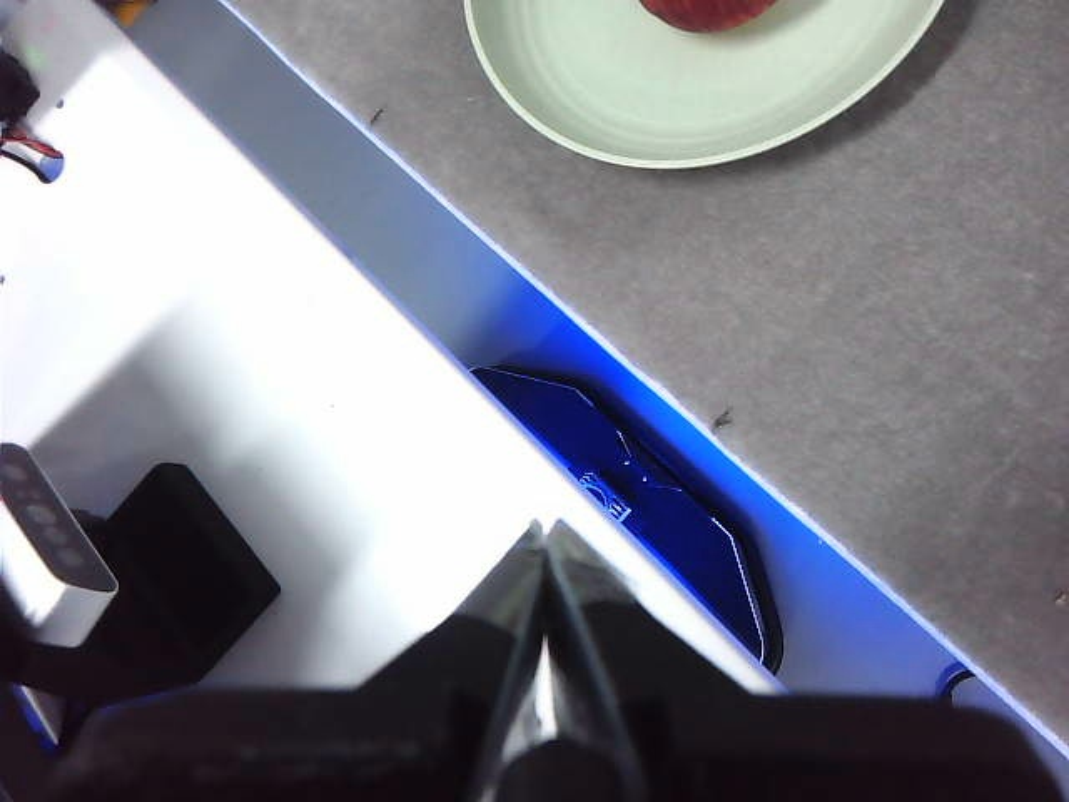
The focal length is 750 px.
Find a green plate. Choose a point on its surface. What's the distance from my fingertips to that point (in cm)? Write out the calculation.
Where the fingertips would meet: pixel (547, 543), depth ≈ 13.4 cm
Green plate: pixel (668, 92), depth ≈ 31.9 cm
Ahead = object depth - fingertip depth = 31.9 - 13.4 = 18.5 cm
Right of the fingertips ≈ 5.1 cm
Down from the fingertips ≈ -15.5 cm
Total distance = sqrt(ahead^2 + right^2 + down^2) = sqrt(18.5^2 + 5.1^2 + (-15.5)^2) = 24.7 cm
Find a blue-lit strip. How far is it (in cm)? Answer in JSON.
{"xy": [602, 453], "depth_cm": 99.5}
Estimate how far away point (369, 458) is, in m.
0.345
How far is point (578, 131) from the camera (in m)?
0.319
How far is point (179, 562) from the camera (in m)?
0.367
